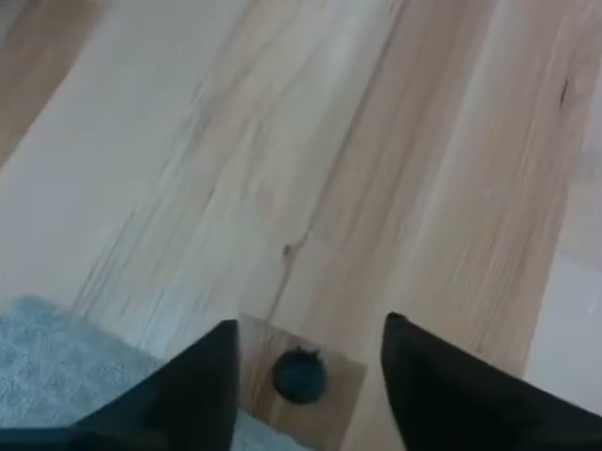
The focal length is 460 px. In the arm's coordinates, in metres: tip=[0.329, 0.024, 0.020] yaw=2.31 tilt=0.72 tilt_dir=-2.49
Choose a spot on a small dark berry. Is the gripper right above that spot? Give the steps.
Small dark berry: pixel (298, 374)
Spot straight below the gripper: (293, 355)
Gap right in the image ≈ 0.000 m
Gap up in the image ≈ -0.006 m
Image right, in the arm's axes = (cos(yaw), sin(yaw)) = (cos(2.31), sin(2.31)) = (-0.674, 0.739)
Image up, in the arm's axes = (-sin(yaw), cos(yaw)) = (-0.739, -0.674)
Move = gap right × image right + gap up × image up = 0.000 × (-0.674, 0.739) + (-0.006) × (-0.739, -0.674) = (0.004, 0.004) m
Target = tip + move = (0.329, 0.024) + (0.004, 0.004) = (0.333, 0.028) m
Distance to move = √(0.004² + 0.004²) = 0.006 m
Lined up (within 0.02 m)? 0.006 < 0.02, so yes
